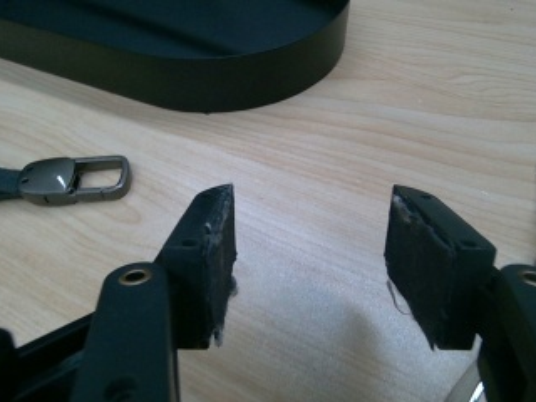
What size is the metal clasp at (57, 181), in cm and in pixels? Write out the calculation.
Physical span ≈ 4.2 cm
Endpoints: (19, 183), (129, 179)
Apparent span = √((129 - 19)² + (183 - 179)²) = 110 px
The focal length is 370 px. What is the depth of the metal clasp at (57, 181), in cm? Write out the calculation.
Distance from the camera = focal length × physical span / apparent span = 370 × 4.2 / 110 = 14.1 cm
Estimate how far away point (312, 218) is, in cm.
14.3
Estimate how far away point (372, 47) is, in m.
0.22
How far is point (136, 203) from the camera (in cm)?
14.9
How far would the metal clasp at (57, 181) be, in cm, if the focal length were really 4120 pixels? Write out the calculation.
Distance from the camera = focal length × physical span / apparent span = 4120 × 4.2 / 110 = 157.3 cm
